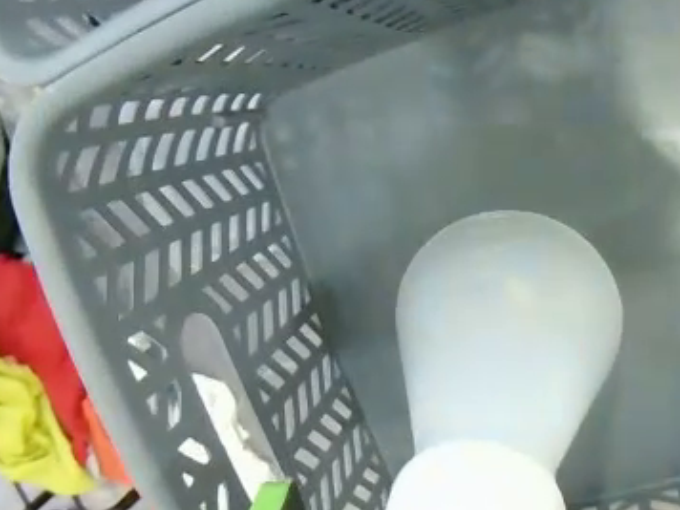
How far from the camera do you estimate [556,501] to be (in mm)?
130

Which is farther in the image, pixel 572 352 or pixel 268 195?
pixel 268 195

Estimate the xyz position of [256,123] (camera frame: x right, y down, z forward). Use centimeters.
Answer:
(-3.3, -5.1, 26.7)

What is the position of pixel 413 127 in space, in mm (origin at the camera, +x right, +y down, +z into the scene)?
(27, -47, 253)

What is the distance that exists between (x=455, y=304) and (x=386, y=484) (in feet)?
0.393

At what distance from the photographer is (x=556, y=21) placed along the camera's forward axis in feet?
0.742

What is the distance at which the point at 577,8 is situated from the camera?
22.2 cm

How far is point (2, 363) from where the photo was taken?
125.7 centimetres

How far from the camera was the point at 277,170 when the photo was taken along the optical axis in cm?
27.4

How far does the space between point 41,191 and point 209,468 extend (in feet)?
0.300

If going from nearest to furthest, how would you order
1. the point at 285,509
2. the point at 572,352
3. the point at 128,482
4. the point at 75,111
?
1. the point at 285,509
2. the point at 75,111
3. the point at 572,352
4. the point at 128,482

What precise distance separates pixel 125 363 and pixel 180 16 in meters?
0.092

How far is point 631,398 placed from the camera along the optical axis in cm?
25.3

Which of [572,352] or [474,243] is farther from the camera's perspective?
[474,243]

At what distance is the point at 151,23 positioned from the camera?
0.454 feet

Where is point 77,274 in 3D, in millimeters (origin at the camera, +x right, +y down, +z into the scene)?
(-68, 4, 170)

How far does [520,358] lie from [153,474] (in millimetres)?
103

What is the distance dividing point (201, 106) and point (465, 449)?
0.469 ft

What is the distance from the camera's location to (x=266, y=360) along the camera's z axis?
23.7 centimetres

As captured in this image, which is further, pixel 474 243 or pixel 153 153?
pixel 474 243

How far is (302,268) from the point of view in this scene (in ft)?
0.918

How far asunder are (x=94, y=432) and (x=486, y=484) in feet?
4.080

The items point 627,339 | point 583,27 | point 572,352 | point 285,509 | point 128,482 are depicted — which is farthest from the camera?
point 128,482
